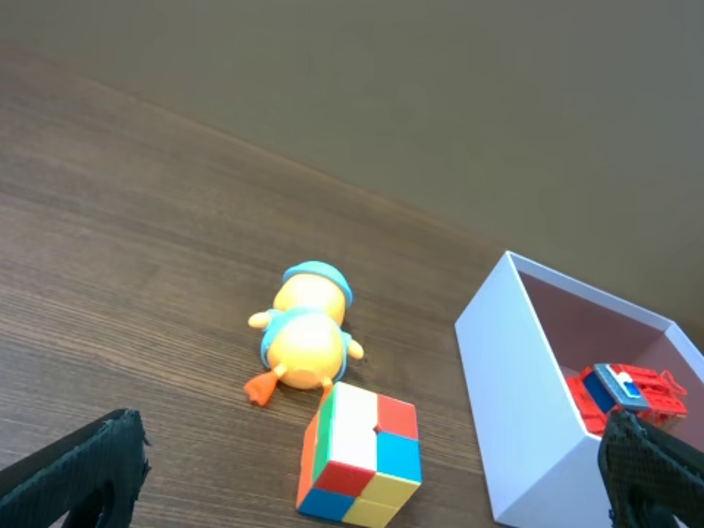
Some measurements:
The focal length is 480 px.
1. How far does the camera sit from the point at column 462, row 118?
approx. 56.7 cm
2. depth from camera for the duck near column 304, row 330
approx. 29.6 cm
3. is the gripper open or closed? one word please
open
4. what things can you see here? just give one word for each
duck, cube, box, truck, table, gripper
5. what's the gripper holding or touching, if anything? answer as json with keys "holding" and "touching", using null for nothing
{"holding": null, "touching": null}
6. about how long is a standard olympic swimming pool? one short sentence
an olympic swimming pool is 50 metres long.
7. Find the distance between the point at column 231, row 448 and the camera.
approx. 26.2 cm
